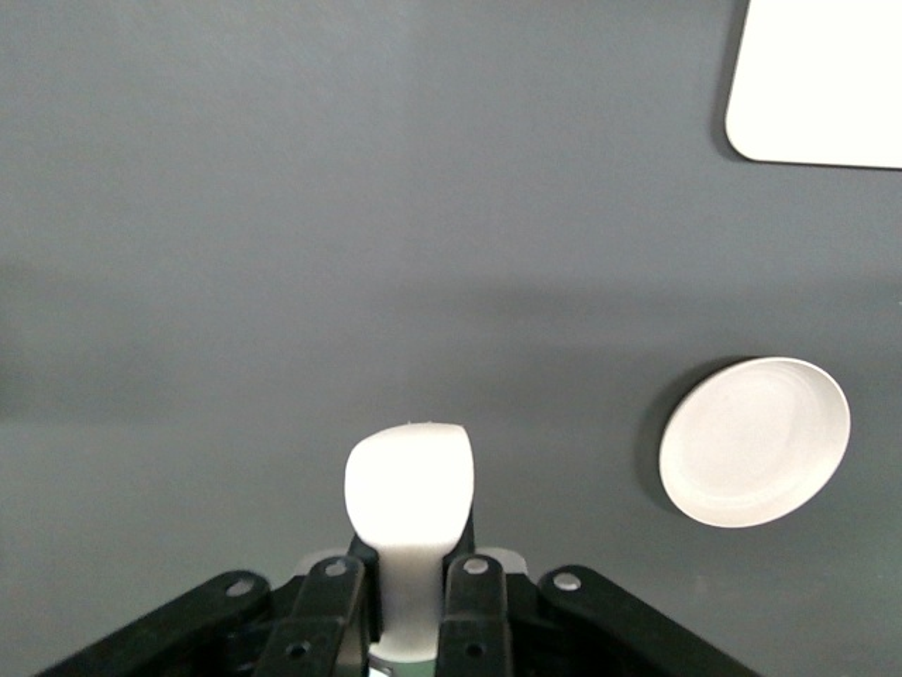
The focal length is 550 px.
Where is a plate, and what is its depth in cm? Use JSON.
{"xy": [753, 443], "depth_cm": 56.9}
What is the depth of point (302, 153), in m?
0.443
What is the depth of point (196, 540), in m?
0.567
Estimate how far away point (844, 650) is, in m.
0.693
